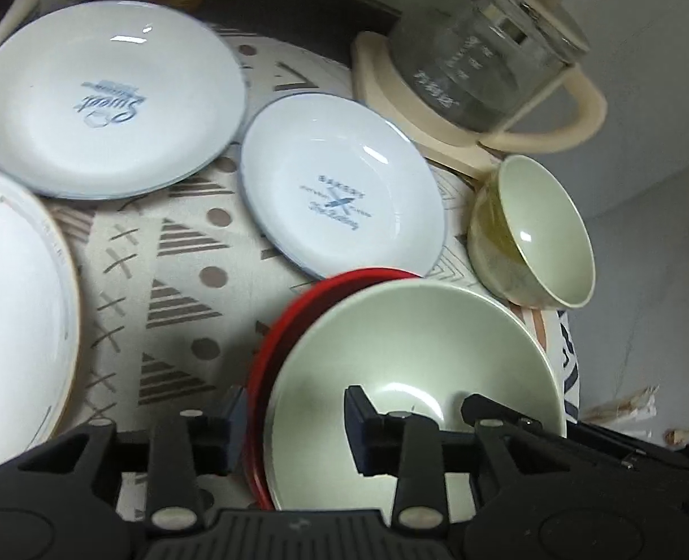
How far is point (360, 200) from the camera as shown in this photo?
1.122ft

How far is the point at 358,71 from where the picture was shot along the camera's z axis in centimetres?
38.9

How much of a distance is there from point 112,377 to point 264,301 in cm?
11.1

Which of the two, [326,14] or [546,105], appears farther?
[546,105]

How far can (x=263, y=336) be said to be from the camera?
0.879ft

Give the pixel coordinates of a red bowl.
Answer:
(280, 326)

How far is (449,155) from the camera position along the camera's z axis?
39.6 centimetres

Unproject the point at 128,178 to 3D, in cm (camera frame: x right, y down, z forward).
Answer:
(-14.3, -7.0, 25.0)

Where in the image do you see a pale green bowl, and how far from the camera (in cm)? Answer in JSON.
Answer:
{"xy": [415, 326], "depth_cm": 21.1}

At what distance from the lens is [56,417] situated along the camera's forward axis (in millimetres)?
166

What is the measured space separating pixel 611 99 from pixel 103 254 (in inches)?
29.42

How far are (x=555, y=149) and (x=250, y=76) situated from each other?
12.08 inches

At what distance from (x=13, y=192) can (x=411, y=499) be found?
0.26 m

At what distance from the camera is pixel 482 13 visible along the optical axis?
0.907 ft

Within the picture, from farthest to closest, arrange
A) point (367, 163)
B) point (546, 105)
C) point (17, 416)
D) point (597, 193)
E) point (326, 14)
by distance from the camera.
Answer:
point (597, 193) > point (546, 105) > point (326, 14) > point (367, 163) > point (17, 416)

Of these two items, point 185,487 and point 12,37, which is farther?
point 12,37

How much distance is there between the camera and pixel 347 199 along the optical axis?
13.25 inches

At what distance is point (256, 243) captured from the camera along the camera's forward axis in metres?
0.29

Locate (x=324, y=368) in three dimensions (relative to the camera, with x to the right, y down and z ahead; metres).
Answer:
(-0.009, 0.041, 0.192)
